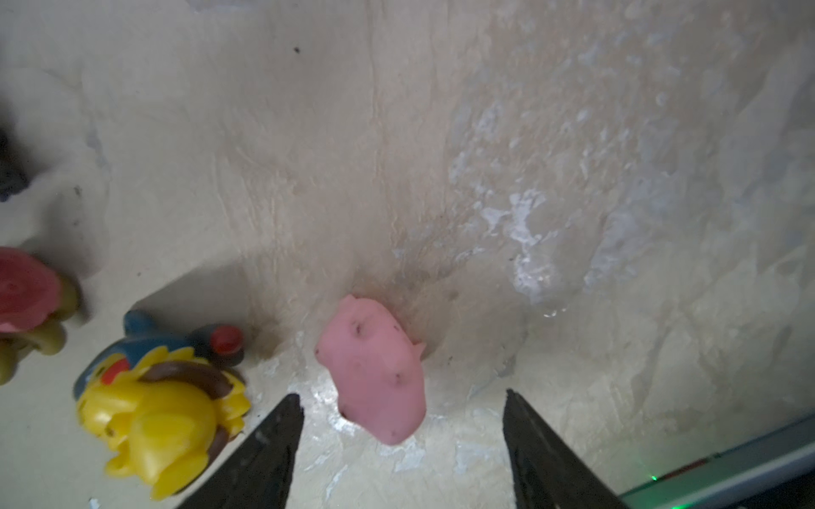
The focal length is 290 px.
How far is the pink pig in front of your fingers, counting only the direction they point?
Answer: 1.0cm
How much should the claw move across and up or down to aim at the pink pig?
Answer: left: 1.1cm; up: 1.7cm
